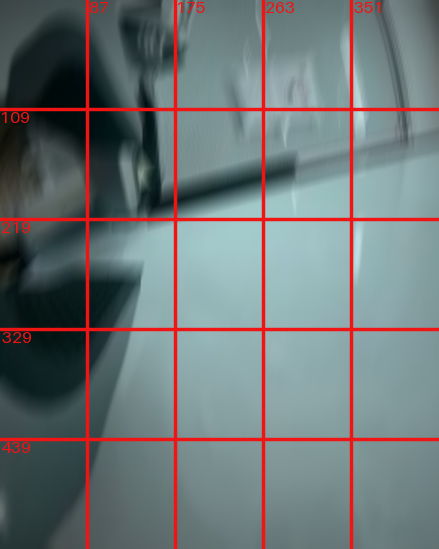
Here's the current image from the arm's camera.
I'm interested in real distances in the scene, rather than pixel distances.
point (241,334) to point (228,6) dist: 1.481 meters.
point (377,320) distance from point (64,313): 0.112 meters.
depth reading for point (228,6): 0.662 meters.
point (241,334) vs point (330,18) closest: Point (241,334).
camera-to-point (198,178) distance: 1.167 meters.
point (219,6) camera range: 0.664 meters.
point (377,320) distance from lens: 0.077 meters.
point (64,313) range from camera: 0.073 meters.
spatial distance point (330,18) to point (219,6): 0.653 meters.
